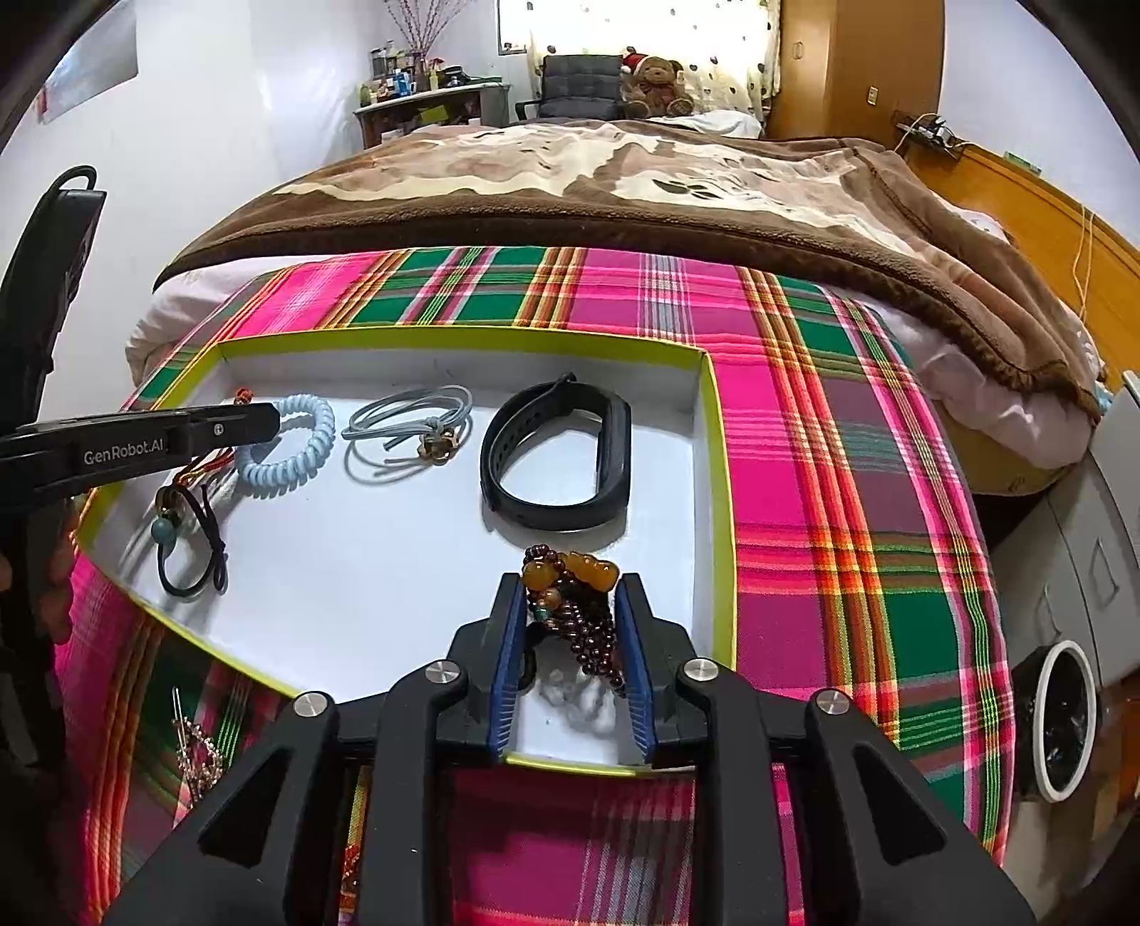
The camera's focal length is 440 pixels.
Operator: If x increases rightward in the image, is the image x of the black strap near (540, 403) minus the image x of the blue coil near (286, 474) negative or positive?
Robot: positive
Operator: Which side of the blue coil near (286, 474) needs a block so the black strap near (540, 403) can't slide sideways into it, left or right, from the camera's view?
Robot: right
